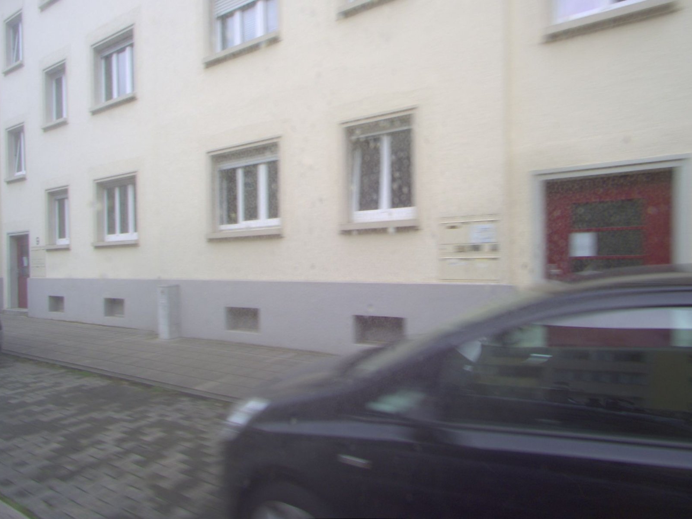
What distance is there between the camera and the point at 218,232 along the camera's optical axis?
25.1ft

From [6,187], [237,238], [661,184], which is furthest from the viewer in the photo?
[6,187]

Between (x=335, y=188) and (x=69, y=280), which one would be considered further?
(x=69, y=280)

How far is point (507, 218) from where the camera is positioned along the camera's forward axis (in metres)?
5.10

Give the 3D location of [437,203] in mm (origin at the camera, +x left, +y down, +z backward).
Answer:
(-1196, -711, -5550)

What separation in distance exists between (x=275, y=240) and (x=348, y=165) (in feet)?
5.68

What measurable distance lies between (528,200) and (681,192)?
1.49 meters

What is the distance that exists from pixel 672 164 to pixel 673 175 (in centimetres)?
15

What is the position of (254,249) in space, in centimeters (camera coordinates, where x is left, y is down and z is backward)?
(157, -16, -731)

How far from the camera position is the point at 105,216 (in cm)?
1050

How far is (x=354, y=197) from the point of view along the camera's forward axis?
642 cm

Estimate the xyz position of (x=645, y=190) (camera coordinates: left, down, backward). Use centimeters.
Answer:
(-329, -73, -460)

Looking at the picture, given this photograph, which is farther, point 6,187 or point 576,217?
point 6,187

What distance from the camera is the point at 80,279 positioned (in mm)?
10615

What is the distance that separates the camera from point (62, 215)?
11864 millimetres

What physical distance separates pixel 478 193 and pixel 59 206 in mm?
11498

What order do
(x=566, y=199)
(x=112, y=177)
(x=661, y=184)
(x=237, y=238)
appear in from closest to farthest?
(x=661, y=184) → (x=566, y=199) → (x=237, y=238) → (x=112, y=177)

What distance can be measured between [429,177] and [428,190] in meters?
0.17

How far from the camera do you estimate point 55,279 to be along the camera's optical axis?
11304mm

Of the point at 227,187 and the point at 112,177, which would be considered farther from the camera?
the point at 112,177

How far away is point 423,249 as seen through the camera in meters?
5.64

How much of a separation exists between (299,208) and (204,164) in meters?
2.41

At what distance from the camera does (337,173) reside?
640 centimetres
